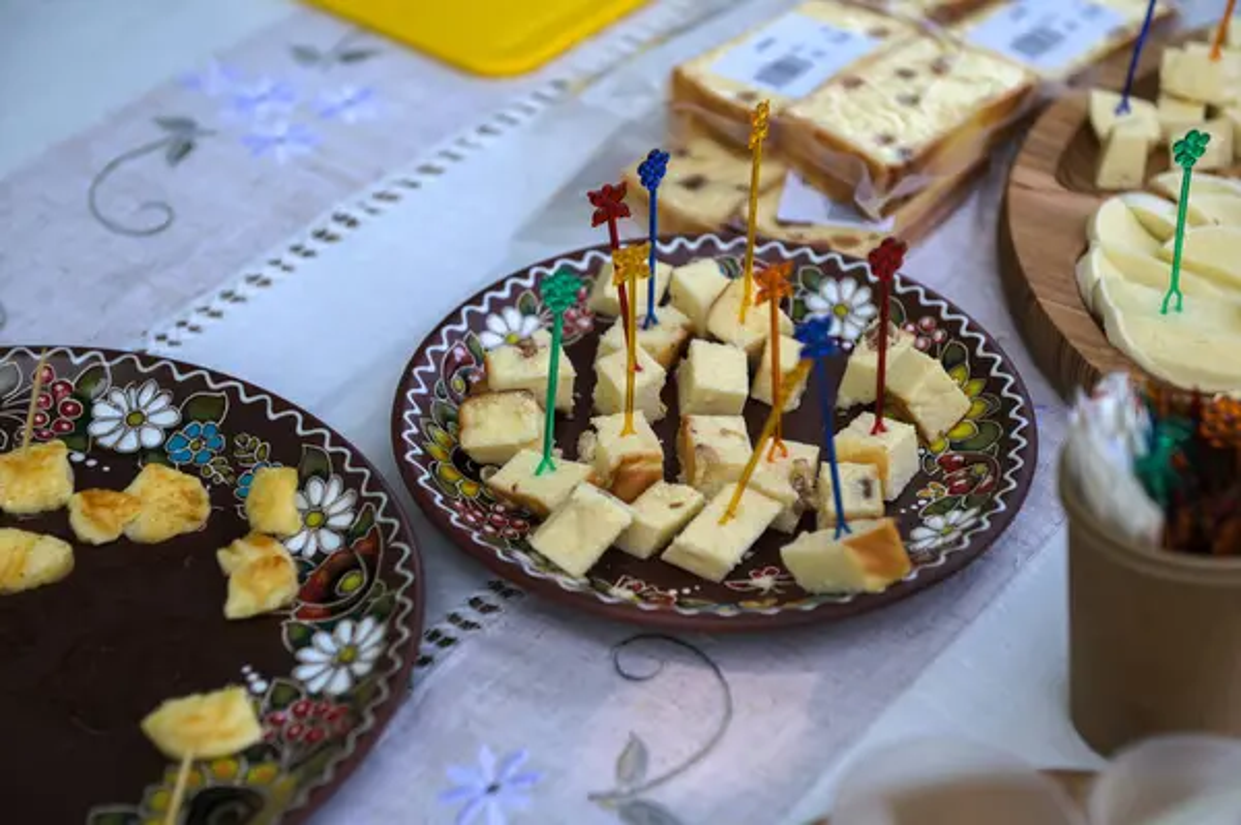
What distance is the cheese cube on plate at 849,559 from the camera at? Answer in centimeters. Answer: 73.0 centimeters
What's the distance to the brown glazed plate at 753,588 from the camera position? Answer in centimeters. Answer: 75.8 centimeters
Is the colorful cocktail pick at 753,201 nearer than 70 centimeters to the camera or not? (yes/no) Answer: no
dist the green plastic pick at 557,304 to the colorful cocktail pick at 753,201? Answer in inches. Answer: 4.3 inches
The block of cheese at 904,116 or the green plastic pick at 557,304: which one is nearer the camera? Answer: the green plastic pick
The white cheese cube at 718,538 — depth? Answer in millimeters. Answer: 763 millimeters
